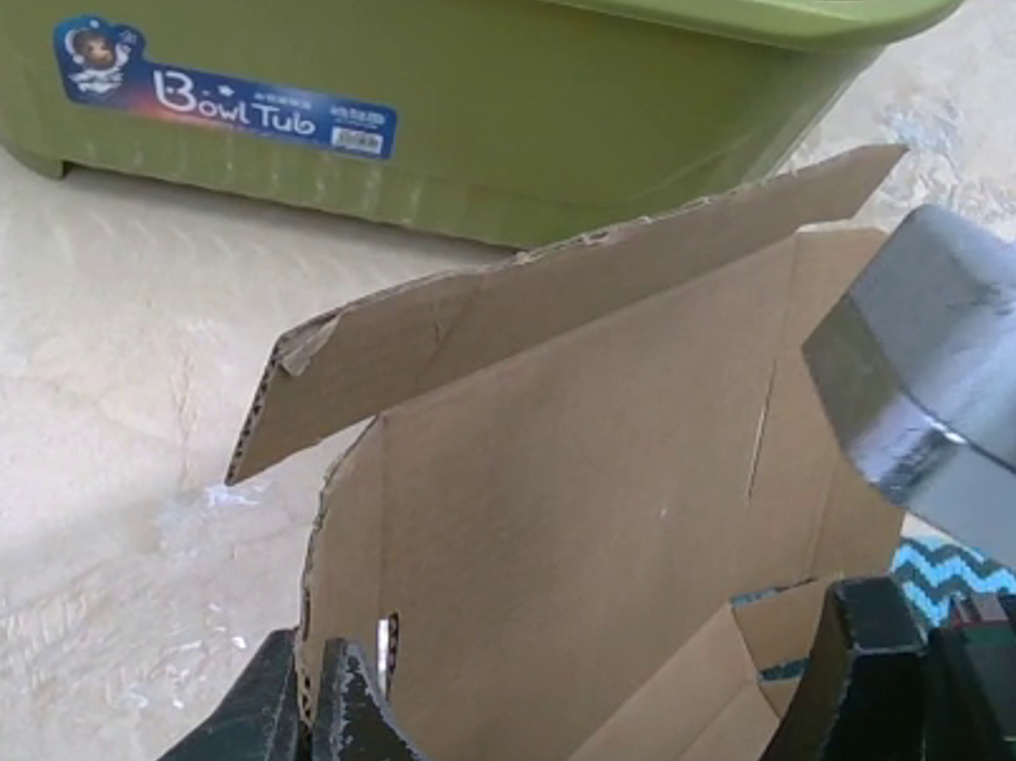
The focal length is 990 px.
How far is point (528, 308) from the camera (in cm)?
16.3
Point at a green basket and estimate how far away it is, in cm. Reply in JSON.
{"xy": [525, 94], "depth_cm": 31.8}
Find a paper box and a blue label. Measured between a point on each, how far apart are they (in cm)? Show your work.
Paper box: pixel (598, 505), depth ≈ 22.6 cm
Blue label: pixel (107, 71), depth ≈ 33.8 cm
Offset in the image plane ≈ 20.7 cm
Depth offset = 33.8 - 22.6 = 11.2 cm
Total distance = sqrt(offset in the image plane^2 + depth offset^2) = sqrt(20.7^2 + 11.2^2) = 23.5 cm
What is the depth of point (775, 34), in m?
0.273
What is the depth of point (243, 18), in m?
0.307
